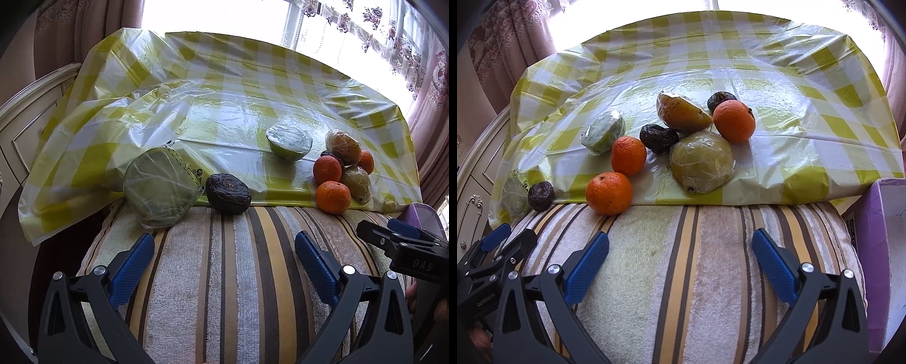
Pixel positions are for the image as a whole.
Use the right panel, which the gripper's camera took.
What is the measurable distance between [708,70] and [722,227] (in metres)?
0.340

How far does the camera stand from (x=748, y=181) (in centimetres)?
13.9

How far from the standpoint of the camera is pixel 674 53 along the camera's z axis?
414mm

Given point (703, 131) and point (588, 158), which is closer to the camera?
point (703, 131)

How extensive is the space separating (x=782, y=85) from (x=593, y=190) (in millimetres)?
341

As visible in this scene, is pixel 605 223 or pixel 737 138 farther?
pixel 737 138

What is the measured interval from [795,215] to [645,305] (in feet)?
0.433

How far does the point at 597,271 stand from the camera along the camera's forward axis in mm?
86

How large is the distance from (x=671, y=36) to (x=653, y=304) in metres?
0.661

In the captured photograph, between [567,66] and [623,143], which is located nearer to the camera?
[623,143]

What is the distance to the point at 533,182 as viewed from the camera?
18.9 centimetres

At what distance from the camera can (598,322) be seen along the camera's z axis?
0.066 meters

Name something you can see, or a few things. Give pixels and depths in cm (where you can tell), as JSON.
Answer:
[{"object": "wrapped pear-like fruit", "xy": [683, 114], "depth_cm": 14.4}, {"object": "purple box", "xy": [872, 252]}, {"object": "striped towel", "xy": [709, 252], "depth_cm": 9.8}, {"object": "yellow-checked plastic sheet", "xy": [808, 92], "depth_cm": 22.4}, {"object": "wrapped yellow-green fruit", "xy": [701, 163], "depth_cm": 13.3}]

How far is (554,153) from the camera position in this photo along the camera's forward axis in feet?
0.744

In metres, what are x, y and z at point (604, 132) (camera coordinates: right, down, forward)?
(-0.080, -0.055, 0.164)

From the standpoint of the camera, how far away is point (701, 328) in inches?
2.49

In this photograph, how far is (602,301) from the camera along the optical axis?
0.076 meters

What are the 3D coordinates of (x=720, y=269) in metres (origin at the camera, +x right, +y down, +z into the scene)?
(0.022, 0.048, 0.088)
